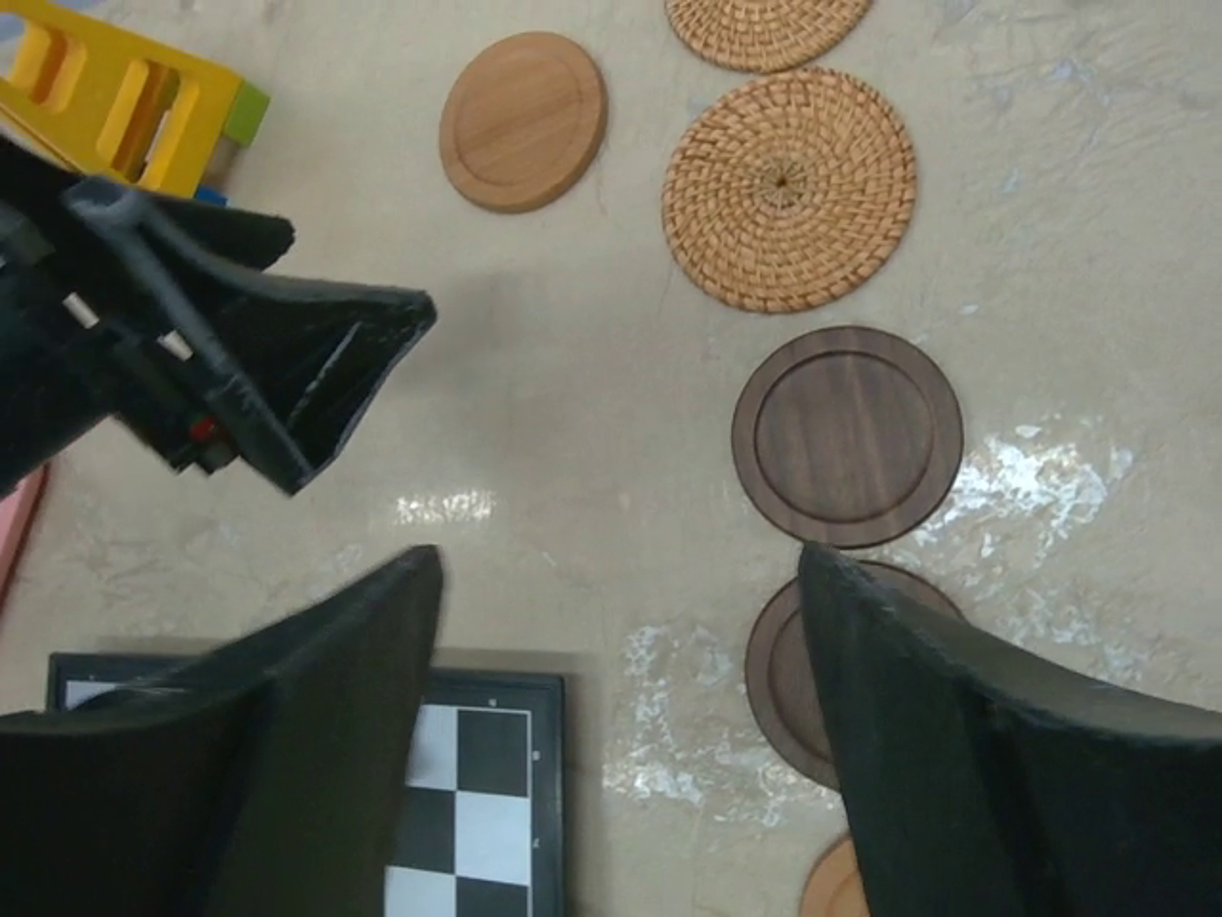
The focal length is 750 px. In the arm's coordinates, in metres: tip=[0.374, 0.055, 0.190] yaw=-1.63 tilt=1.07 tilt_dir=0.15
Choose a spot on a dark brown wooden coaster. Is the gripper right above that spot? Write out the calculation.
Dark brown wooden coaster: at (846, 440)
Where the gripper would land: (771, 574)
Gap right in the image ≈ 0.033 m
Gap up in the image ≈ 0.052 m
Image right, in the arm's axes = (cos(yaw), sin(yaw)) = (cos(-1.63), sin(-1.63)) = (-0.059, -0.998)
Image up, in the arm's axes = (-sin(yaw), cos(yaw)) = (0.998, -0.059)
Move = gap right * image right + gap up * image up = 0.033 * (-0.059, -0.998) + 0.052 * (0.998, -0.059) = (0.050, -0.036) m
Target = tip + move = (0.374, 0.055) + (0.050, -0.036) = (0.424, 0.019) m
Distance to move = sqrt(0.050^2 + (-0.036)^2) = 0.062 m
Lined up (within 0.02 m)? 0.062 >= 0.02, so no
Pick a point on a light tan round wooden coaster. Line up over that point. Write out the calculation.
Light tan round wooden coaster: at (524, 119)
Where the gripper would land: (771, 574)
Gap right in the image ≈ -0.111 m
Gap up in the image ≈ 0.221 m
Image right, in the arm's axes = (cos(yaw), sin(yaw)) = (cos(-1.63), sin(-1.63)) = (-0.059, -0.998)
Image up, in the arm's axes = (-sin(yaw), cos(yaw)) = (0.998, -0.059)
Move = gap right * image right + gap up * image up = -0.111 * (-0.059, -0.998) + 0.221 * (0.998, -0.059) = (0.227, 0.098) m
Target = tip + move = (0.374, 0.055) + (0.227, 0.098) = (0.601, 0.153) m
Distance to move = sqrt(0.227^2 + 0.098^2) = 0.247 m
Already lined up (within 0.02 m)? 0.247 >= 0.02, so no
